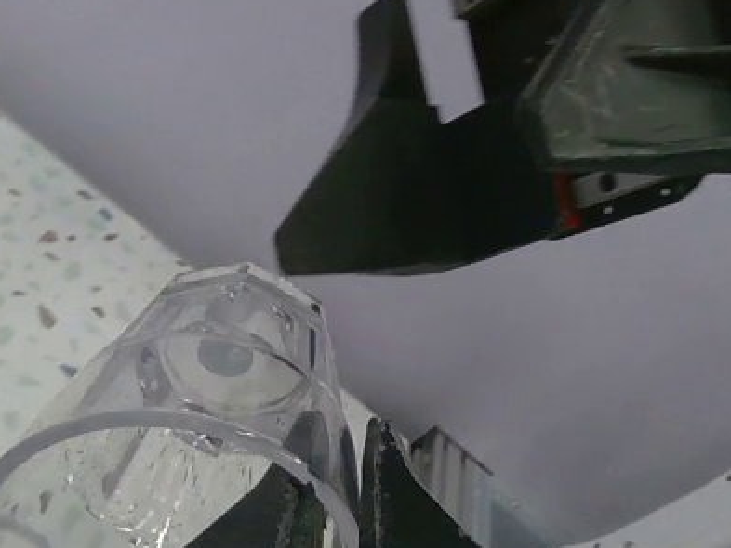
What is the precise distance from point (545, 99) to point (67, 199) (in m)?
0.63

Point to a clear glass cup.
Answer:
(186, 415)

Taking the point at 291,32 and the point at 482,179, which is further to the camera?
the point at 291,32

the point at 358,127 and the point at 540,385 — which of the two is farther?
the point at 540,385

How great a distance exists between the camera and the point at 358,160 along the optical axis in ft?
0.74

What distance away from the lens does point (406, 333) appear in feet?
2.64

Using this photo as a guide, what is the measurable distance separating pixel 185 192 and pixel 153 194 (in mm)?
35

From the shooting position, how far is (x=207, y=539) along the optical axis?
0.283ft

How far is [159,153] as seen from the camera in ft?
2.47

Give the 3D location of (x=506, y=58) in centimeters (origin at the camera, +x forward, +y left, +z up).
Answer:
(24.5, -4.8, 7.2)

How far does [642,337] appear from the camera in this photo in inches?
29.87

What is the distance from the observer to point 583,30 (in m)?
0.14

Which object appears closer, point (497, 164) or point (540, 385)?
point (497, 164)

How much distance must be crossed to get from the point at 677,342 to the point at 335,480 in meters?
0.73

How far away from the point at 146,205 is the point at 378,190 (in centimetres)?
60.2

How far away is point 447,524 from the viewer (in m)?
0.09

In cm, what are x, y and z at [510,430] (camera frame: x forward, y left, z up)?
(84.3, -17.2, -18.4)

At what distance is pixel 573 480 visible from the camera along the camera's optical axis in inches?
33.88
